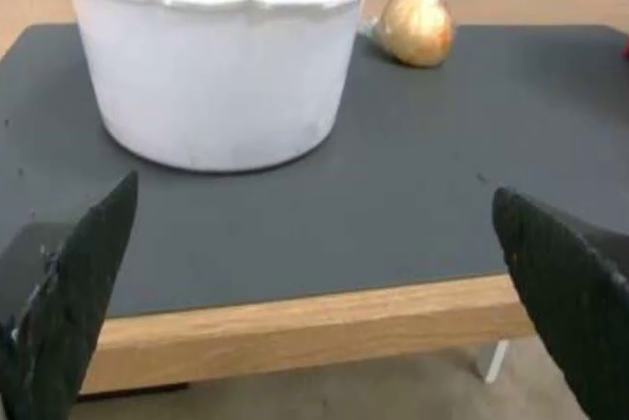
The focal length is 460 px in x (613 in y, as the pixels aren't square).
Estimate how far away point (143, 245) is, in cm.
27.0
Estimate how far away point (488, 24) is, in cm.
65.5
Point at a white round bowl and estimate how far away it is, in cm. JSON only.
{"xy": [219, 31], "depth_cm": 27.7}
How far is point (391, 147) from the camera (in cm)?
37.1
